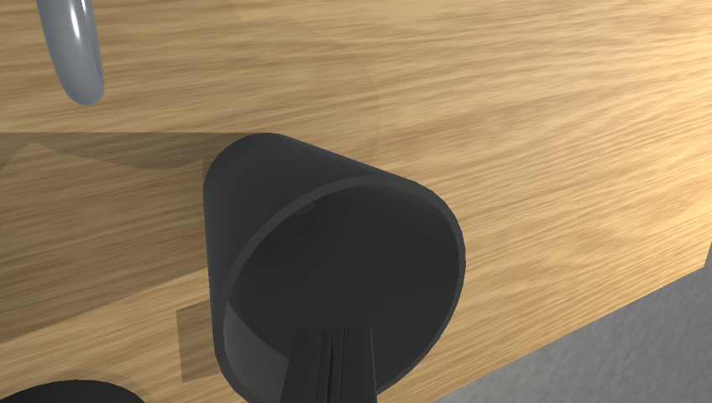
Does the cup located at <322, 259> appear on the left or right relative to the tool tip? Answer: Left.
In the left-right direction, how far is the spot at <701, 24> from the fingers? Answer: Right 27 cm.
I'm trying to aim at the spot at <287, 182> — tell me the sideways and up/down shift. Answer: Left 2 cm and up 3 cm.
side-to-side offset of the spot at <656, 90> from fingertips Answer: Right 24 cm.
Should the arm shift up or down, in the image from its camera, to be aimed at the spot at <701, 24>? Answer: Up.
Tell me the along-axis distance from the gripper's tips to the cup located at <322, 259>. Answer: About 9 cm.
